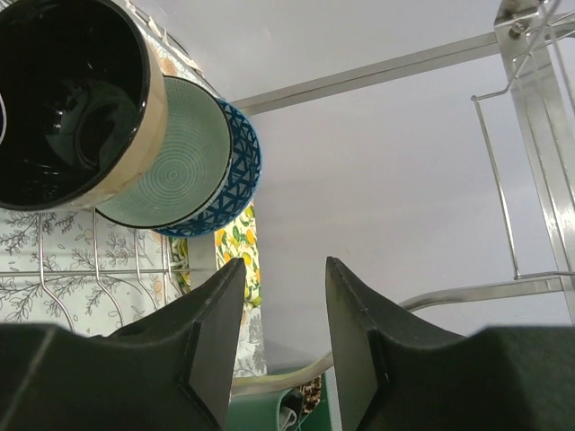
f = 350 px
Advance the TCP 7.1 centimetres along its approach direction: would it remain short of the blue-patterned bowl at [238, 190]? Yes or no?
Yes.
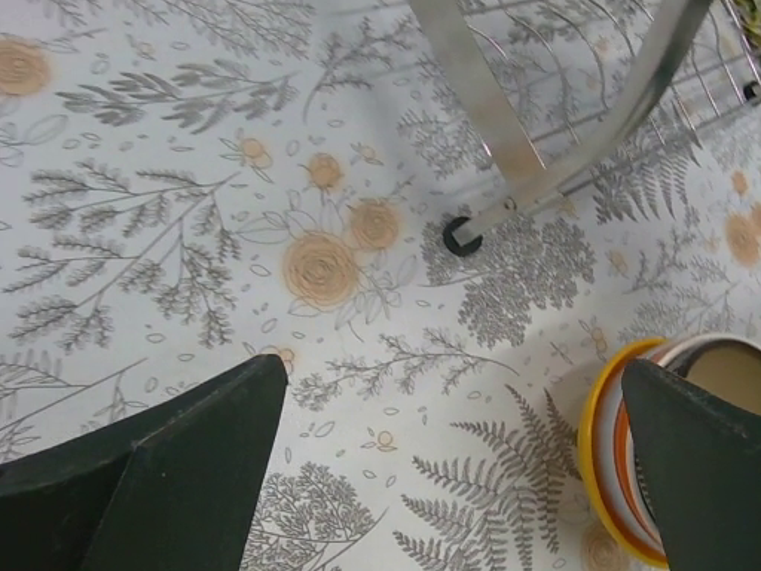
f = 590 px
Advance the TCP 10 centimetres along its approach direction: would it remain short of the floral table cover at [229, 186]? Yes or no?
Yes.
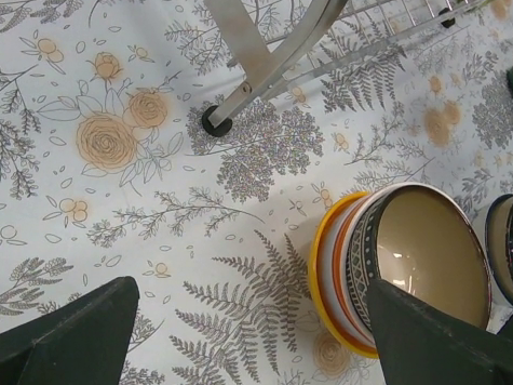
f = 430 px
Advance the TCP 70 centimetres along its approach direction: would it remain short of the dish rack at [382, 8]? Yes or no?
No.
